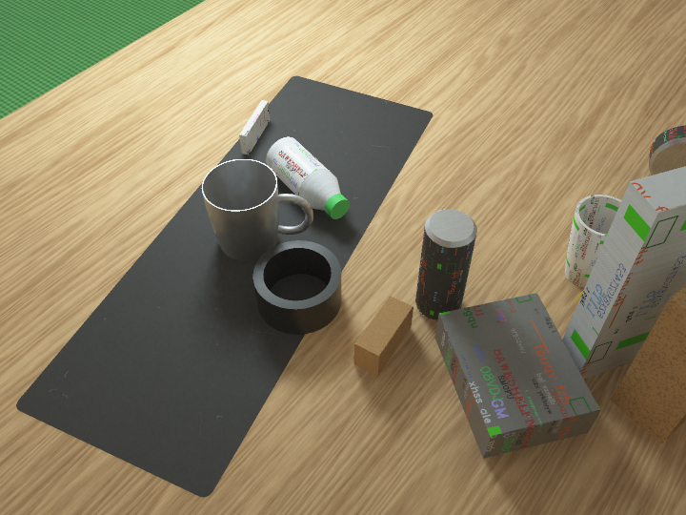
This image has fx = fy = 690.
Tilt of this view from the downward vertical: 40°
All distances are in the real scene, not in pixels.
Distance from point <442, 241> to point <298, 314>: 17.6 cm
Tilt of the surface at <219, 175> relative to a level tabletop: 89°
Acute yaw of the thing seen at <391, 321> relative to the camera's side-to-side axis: 58°
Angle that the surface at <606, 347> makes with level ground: 90°
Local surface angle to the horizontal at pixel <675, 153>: 90°
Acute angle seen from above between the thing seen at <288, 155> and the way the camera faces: 36°
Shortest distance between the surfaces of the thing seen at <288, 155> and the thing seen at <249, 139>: 5.2 cm
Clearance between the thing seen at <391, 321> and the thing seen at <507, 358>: 2.9 cm
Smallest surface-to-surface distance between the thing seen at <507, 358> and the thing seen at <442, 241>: 1.7 cm
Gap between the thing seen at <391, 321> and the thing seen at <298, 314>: 5.1 cm
